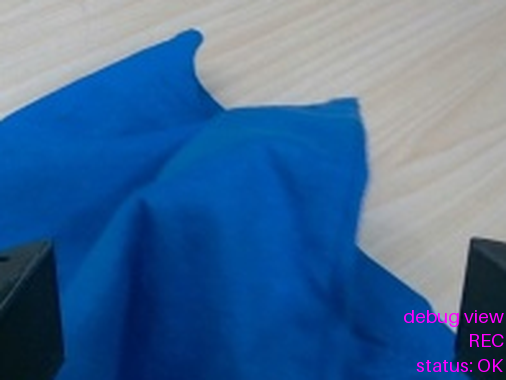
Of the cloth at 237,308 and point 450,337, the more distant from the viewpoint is point 450,337.
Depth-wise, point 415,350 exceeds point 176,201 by 51 millimeters.
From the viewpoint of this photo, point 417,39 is 298 millimeters away.
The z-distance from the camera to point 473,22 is 316 millimeters.
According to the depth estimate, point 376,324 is 177 millimeters from the camera.
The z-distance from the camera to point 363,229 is 220 millimeters.
